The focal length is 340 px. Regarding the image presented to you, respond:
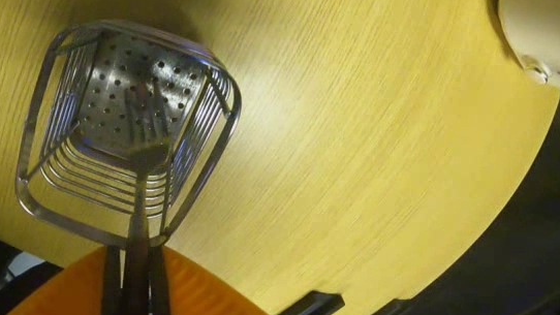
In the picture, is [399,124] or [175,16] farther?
[399,124]

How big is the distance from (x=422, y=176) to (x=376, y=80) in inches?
4.97

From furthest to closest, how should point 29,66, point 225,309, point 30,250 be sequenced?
1. point 30,250
2. point 29,66
3. point 225,309

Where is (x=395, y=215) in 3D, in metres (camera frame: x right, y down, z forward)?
(0.123, 0.067, 0.330)

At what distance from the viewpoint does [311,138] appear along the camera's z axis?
0.259m

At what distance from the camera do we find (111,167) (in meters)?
0.220

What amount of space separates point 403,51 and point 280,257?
0.229 m

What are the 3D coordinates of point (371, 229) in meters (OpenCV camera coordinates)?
(0.098, 0.082, 0.330)

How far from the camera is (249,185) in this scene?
263 millimetres

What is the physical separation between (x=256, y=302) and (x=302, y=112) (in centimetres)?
24.2

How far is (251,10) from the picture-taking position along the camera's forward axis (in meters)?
0.201

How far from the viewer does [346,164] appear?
0.280 meters

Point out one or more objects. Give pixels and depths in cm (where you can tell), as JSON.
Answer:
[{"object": "fork", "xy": [141, 190]}, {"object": "wire cutlery holder", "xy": [48, 106]}, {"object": "round wooden table", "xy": [296, 24], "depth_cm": 21.4}]

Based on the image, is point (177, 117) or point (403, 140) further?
point (403, 140)

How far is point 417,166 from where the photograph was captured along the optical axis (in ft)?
1.008

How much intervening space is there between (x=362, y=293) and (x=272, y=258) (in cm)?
16.9

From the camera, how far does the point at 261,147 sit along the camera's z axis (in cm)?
25.0

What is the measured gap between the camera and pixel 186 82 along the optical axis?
203 millimetres
